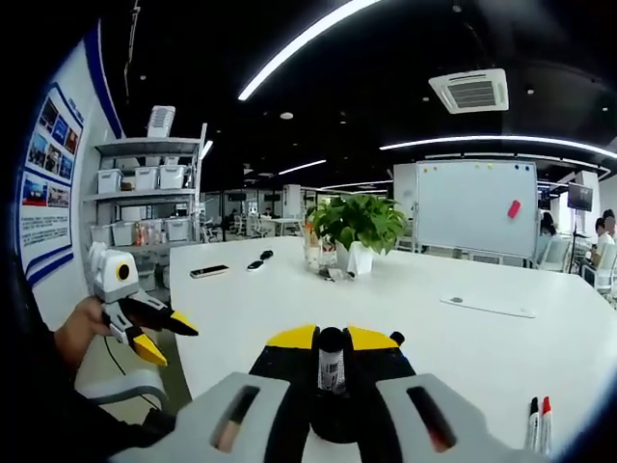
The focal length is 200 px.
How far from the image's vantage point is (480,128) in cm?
245.9

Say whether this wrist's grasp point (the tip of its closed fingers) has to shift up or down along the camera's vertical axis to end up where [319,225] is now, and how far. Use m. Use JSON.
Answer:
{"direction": "up", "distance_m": 0.096}

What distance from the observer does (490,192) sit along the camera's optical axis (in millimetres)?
929

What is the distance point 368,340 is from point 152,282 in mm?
2698

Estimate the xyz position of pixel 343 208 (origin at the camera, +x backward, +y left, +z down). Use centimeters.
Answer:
(-69.9, -7.0, -9.3)

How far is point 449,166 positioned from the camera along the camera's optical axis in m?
1.120

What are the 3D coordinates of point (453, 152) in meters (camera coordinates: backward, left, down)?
(-3.935, -3.185, -2.027)

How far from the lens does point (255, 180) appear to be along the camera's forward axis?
224.82 inches

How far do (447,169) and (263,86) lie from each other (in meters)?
2.542

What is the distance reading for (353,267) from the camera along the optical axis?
2.444ft

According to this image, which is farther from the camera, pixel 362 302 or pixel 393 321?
pixel 362 302

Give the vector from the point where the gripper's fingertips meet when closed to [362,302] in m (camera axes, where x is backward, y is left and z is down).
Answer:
(-0.384, -0.091, 0.121)

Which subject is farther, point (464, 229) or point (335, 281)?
point (464, 229)

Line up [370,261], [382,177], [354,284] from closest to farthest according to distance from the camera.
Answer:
[354,284], [370,261], [382,177]

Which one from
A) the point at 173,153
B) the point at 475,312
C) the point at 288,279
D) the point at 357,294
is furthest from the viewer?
the point at 173,153

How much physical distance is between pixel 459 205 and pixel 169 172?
8.451 feet

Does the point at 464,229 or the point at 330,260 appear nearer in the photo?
the point at 330,260

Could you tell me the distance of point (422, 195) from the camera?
129.7 centimetres

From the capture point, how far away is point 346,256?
75.7cm

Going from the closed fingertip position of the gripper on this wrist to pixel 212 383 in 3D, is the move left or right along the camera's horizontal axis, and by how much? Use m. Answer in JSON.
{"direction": "left", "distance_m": 0.170}

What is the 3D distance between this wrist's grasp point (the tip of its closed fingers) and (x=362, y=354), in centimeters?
5.1

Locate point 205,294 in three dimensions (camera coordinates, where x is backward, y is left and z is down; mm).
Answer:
(-515, 350, 176)

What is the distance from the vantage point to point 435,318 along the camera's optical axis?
386mm

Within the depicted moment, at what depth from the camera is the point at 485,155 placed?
3391 millimetres

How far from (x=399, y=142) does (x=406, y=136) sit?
1.005 ft

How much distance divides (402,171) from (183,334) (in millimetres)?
5549

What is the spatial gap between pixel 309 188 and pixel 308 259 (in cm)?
506.8
